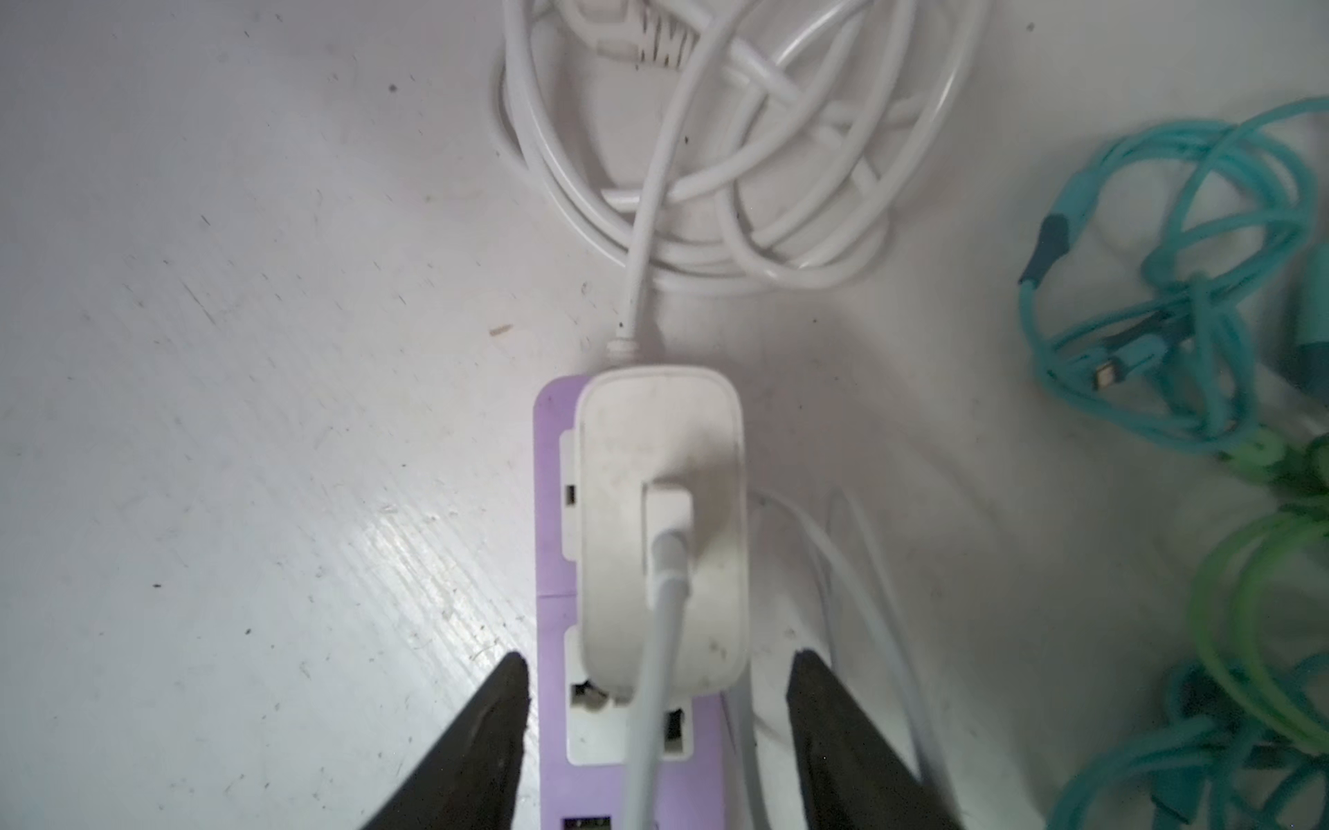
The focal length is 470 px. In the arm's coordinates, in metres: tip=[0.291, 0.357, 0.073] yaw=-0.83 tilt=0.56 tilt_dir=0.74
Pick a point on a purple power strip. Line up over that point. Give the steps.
Purple power strip: pixel (579, 790)
Where the gripper would land: (657, 673)
Error right in the image ≈ -0.022 m
Error up in the image ≈ -0.041 m
Image right, in the arm's axes = (cos(yaw), sin(yaw)) = (cos(-0.83), sin(-0.83)) = (0.675, -0.738)
Image up, in the arm's axes = (-sin(yaw), cos(yaw)) = (0.738, 0.675)
Move = error right × image right + error up × image up = -0.022 × (0.675, -0.738) + (-0.041) × (0.738, 0.675) = (-0.045, -0.011) m
New position = tip + move = (0.291, 0.357) + (-0.045, -0.011) = (0.246, 0.346) m
Distance to move = √((-0.045)² + (-0.011)²) = 0.046 m
Lined up to begin with (within 0.02 m)? 0.046 ≥ 0.02, so no
